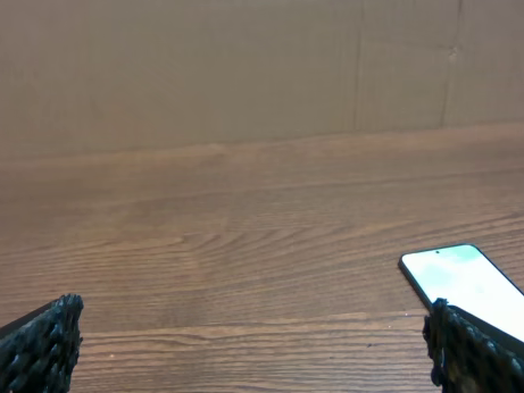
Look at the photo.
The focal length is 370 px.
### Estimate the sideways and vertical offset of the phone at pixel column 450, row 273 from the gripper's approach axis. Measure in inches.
right: 6.6in, then down: 5.3in

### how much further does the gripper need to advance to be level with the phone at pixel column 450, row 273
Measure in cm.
approx. 18.5cm

